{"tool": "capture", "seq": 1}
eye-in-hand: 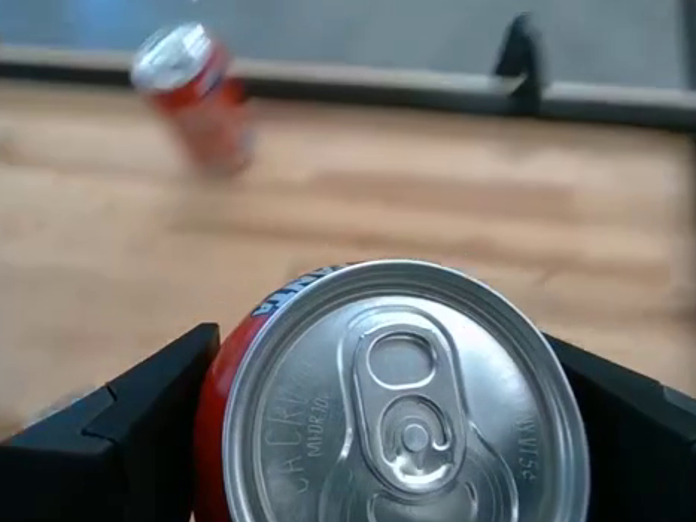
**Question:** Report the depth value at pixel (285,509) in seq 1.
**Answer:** 0.061m from the camera.

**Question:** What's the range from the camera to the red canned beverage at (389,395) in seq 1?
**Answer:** Approximately 0.068m.

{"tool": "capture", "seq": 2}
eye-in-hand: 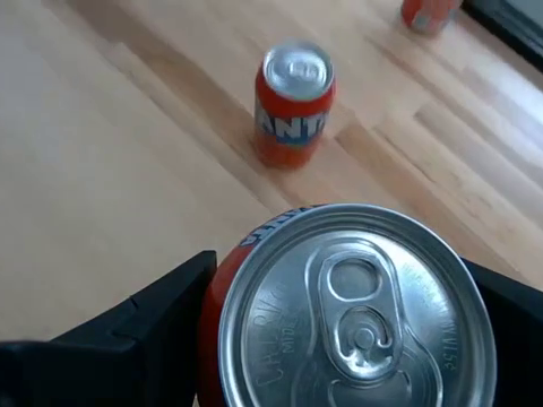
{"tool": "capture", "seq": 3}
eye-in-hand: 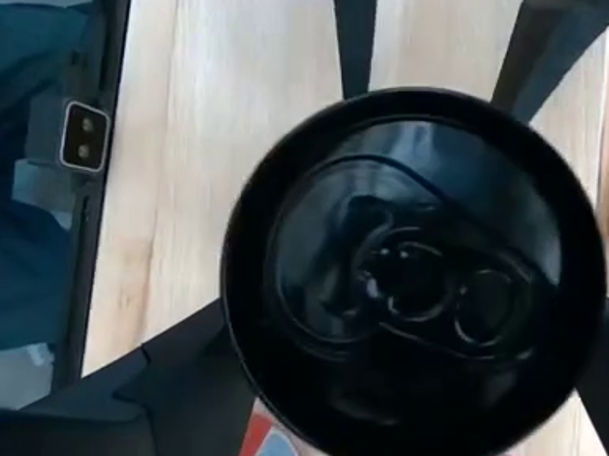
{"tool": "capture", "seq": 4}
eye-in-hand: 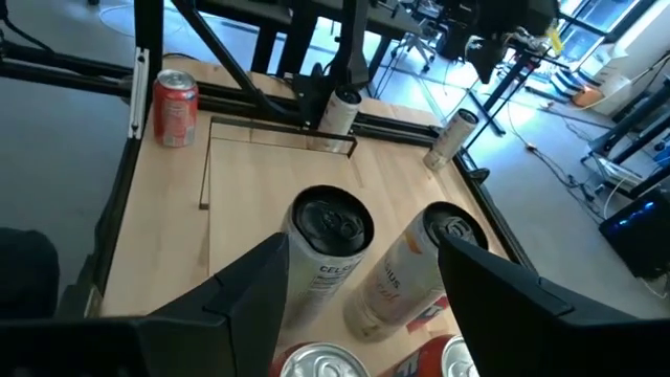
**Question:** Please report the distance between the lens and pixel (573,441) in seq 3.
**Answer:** 0.347m.

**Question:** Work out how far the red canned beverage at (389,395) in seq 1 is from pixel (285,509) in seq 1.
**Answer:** Roughly 0.020m.

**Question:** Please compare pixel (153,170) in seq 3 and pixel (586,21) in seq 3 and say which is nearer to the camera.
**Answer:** It's pixel (586,21) in seq 3.

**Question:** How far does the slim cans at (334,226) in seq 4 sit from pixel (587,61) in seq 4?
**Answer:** About 6.434m.

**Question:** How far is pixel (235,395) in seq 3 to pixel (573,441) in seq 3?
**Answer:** Straight line: 0.353m.

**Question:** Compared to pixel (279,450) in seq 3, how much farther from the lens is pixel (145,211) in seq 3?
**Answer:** 0.192m farther.

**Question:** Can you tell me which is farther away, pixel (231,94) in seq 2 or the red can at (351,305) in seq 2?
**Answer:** It would be pixel (231,94) in seq 2.

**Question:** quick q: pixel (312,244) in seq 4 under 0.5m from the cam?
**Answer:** Yep

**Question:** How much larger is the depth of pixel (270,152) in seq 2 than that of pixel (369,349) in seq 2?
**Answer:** by 0.292m

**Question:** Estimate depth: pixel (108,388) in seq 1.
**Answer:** Close to 0.071m.

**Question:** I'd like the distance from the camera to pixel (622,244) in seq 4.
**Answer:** Roughly 2.662m from the viewpoint.

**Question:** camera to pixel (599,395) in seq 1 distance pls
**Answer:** Somewhere near 0.077m.

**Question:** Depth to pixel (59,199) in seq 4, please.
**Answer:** Its depth is about 1.329m.

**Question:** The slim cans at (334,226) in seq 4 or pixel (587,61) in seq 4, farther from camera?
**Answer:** That would be pixel (587,61) in seq 4.

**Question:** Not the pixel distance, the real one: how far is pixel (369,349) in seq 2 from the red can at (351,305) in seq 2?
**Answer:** Straight line: 0.008m.

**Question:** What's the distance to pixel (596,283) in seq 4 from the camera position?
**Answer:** Roughly 2.293m.

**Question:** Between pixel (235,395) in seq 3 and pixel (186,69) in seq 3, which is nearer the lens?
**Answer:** Pixel (235,395) in seq 3 is in front.

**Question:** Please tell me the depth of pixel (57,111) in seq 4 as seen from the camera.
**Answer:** The depth is 1.611m.

